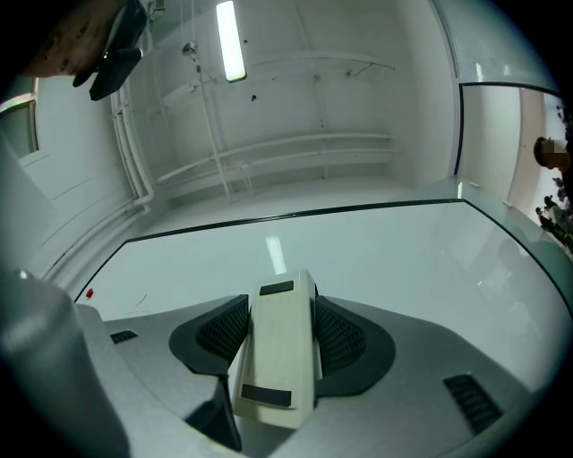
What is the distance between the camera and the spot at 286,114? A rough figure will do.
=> 1.6 m
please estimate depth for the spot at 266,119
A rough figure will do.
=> 1.6 m
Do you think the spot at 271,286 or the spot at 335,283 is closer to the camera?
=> the spot at 271,286
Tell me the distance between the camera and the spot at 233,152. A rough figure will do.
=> 1.7 m
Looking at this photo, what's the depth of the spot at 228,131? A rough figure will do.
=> 1.7 m
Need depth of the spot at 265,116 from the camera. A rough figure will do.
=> 1.6 m
